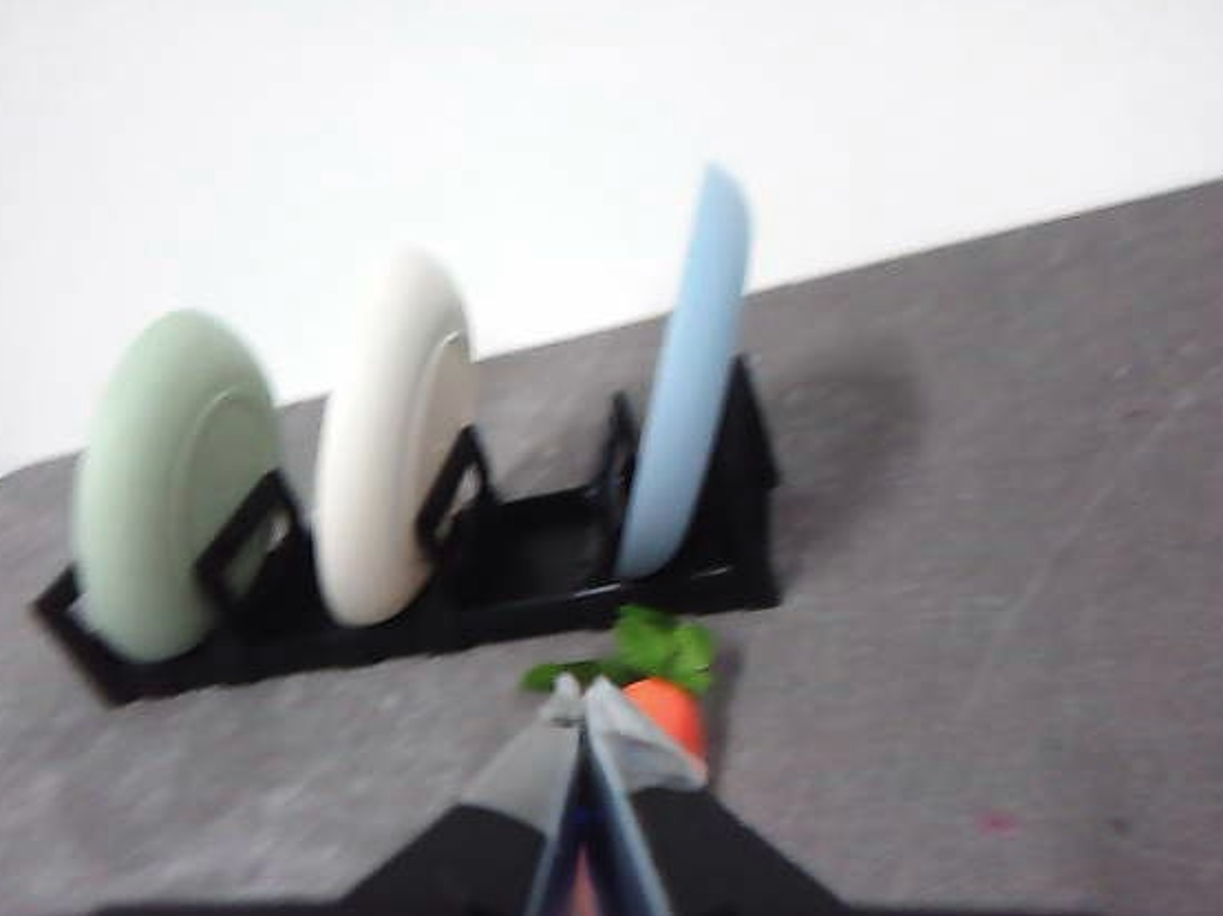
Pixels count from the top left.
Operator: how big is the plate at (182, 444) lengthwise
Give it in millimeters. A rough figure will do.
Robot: 173 millimetres, roughly.
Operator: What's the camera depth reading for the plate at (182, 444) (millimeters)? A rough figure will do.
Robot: Maybe 490 millimetres.
